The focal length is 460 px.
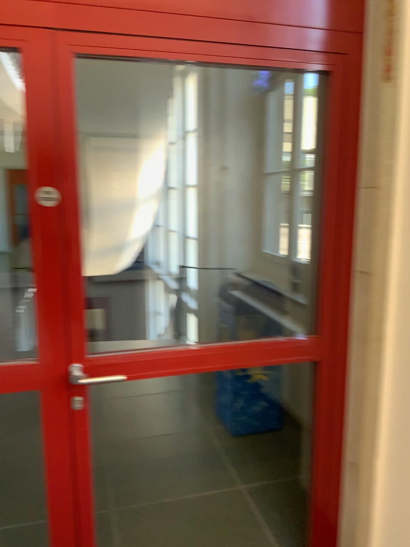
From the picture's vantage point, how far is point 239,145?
13.0 ft

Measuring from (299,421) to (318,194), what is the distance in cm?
212

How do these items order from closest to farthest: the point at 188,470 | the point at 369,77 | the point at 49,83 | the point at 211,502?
1. the point at 49,83
2. the point at 369,77
3. the point at 211,502
4. the point at 188,470

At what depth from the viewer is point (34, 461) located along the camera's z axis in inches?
109

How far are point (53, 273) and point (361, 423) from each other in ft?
4.21

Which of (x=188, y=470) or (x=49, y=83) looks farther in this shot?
(x=188, y=470)

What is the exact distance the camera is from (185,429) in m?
3.18

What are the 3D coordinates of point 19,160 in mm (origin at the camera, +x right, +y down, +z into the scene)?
(-580, -336, 1428)

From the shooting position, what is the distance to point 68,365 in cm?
150

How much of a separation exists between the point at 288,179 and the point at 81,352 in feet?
7.05

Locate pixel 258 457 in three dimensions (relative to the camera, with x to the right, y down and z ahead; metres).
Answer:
(0.34, 1.19, 2.86)

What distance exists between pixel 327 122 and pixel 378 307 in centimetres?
70

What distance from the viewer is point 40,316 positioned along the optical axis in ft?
4.82

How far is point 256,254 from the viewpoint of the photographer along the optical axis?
12.6ft

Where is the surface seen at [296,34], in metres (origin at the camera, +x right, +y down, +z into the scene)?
(0.31, -0.79, 1.54)

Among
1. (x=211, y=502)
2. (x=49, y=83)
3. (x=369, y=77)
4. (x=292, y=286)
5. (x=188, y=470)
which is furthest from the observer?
(x=292, y=286)

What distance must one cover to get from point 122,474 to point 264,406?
1.08 meters

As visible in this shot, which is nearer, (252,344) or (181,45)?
(181,45)

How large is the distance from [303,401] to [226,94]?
8.98 ft

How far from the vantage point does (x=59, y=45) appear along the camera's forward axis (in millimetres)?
1339

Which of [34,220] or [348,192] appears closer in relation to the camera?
[34,220]

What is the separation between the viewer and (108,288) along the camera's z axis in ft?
14.6

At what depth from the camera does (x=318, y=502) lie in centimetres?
186
